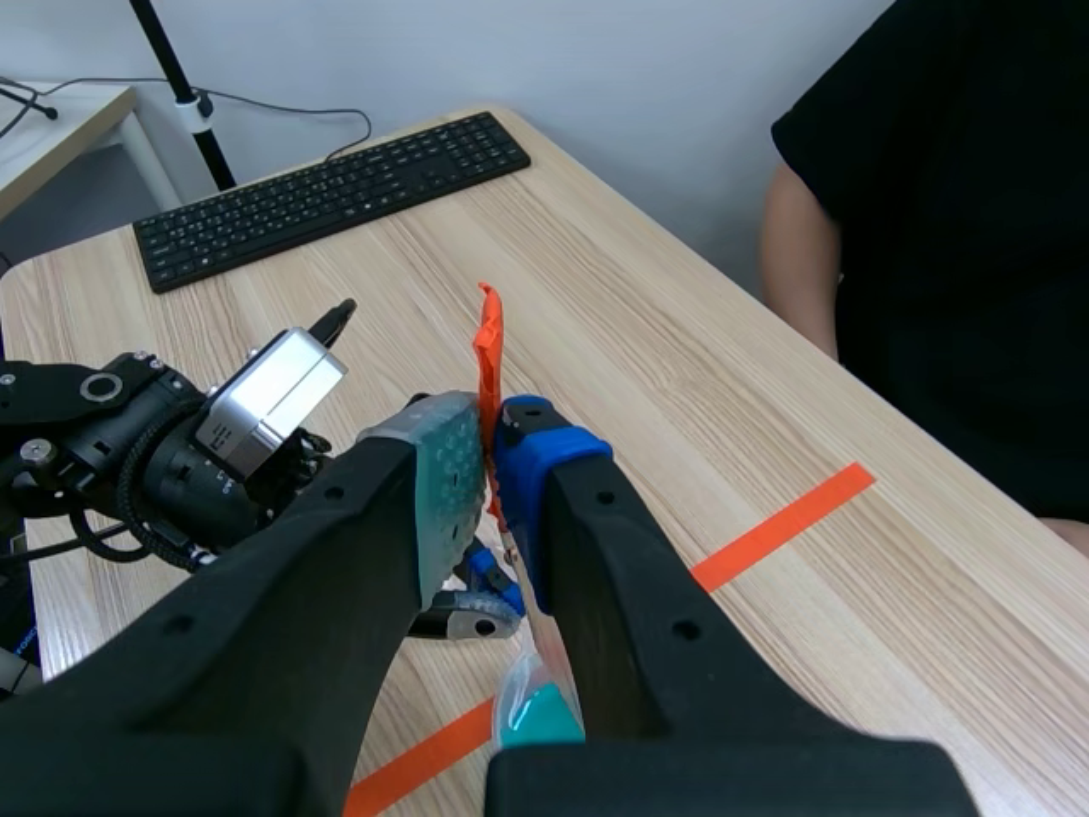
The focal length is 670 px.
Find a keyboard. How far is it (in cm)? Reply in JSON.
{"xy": [334, 188], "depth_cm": 72.4}
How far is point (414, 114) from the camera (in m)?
0.89
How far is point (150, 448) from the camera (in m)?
0.28
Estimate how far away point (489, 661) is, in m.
0.41
